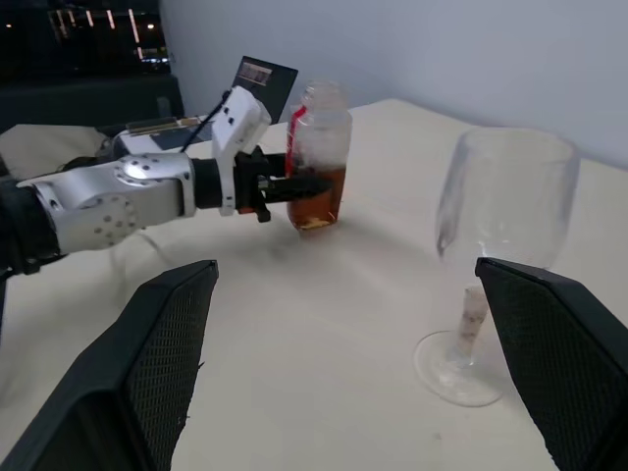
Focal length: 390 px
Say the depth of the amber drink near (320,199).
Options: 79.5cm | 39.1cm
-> 39.1cm
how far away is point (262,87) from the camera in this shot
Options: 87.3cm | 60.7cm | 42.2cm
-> 87.3cm
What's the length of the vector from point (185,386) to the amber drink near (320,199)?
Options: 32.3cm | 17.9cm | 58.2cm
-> 32.3cm
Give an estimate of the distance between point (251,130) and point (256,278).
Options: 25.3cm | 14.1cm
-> 14.1cm
